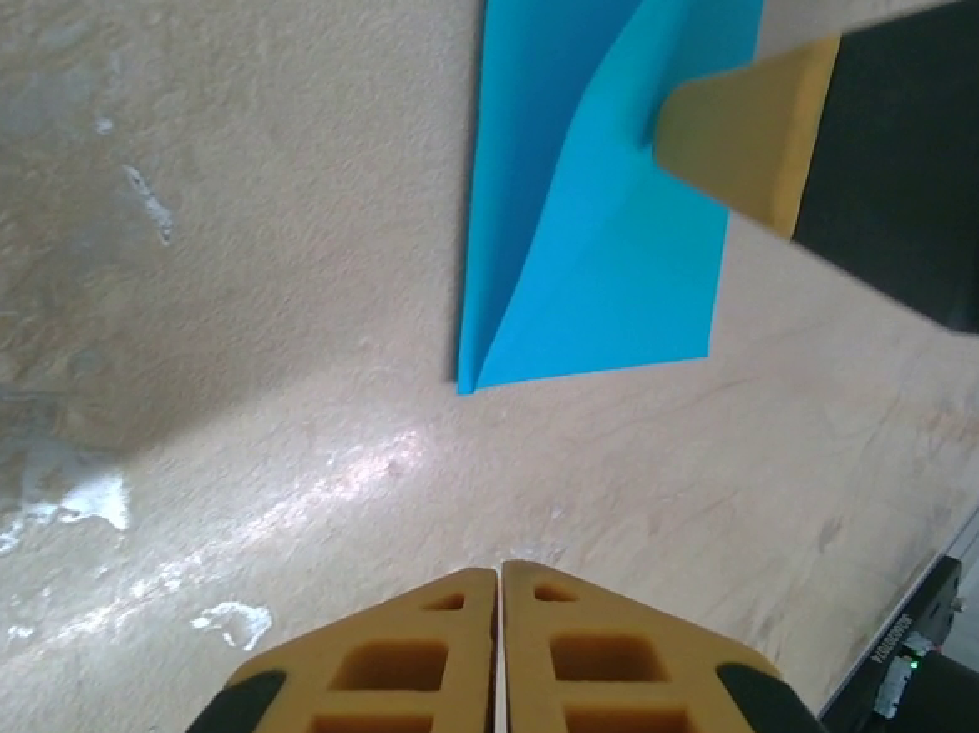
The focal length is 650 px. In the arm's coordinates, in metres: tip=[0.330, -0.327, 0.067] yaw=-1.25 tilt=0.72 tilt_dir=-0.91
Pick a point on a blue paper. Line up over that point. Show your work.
Blue paper: at (593, 252)
Where the gripper would land: (339, 480)
Offset right in the picture ≈ 0.068 m
Offset up in the picture ≈ 0.042 m
Picture right, in the arm's axes = (cos(yaw), sin(yaw)) = (cos(-1.25), sin(-1.25)) = (0.315, -0.949)
Picture up, in the arm's axes = (-sin(yaw), cos(yaw)) = (0.949, 0.315)
Move = offset right × picture right + offset up × picture up = 0.068 × (0.315, -0.949) + 0.042 × (0.949, 0.315) = (0.061, -0.051) m
Goal = tip + move = (0.330, -0.327) + (0.061, -0.051) = (0.391, -0.378) m
Distance to move = √(0.061² + (-0.051)²) = 0.080 m
Lined up before the move (within 0.02 m)? 0.080 ≥ 0.02, so no
